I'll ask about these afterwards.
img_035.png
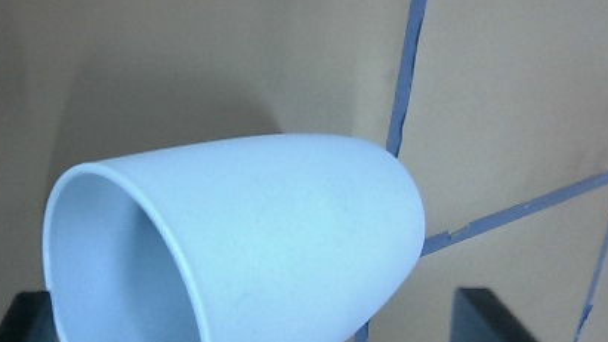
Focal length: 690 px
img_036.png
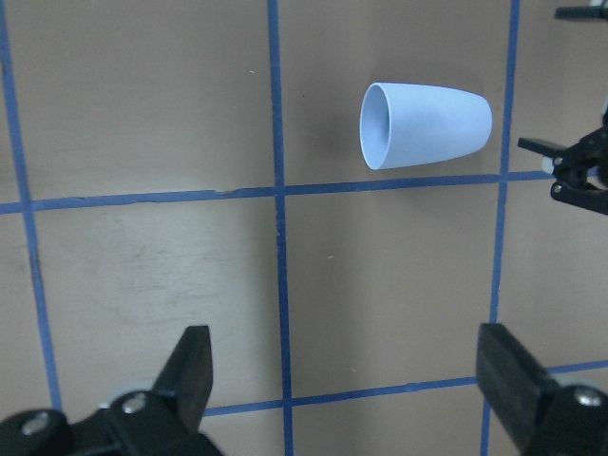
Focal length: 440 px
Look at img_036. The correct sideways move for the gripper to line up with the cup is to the right.
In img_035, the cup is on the left.
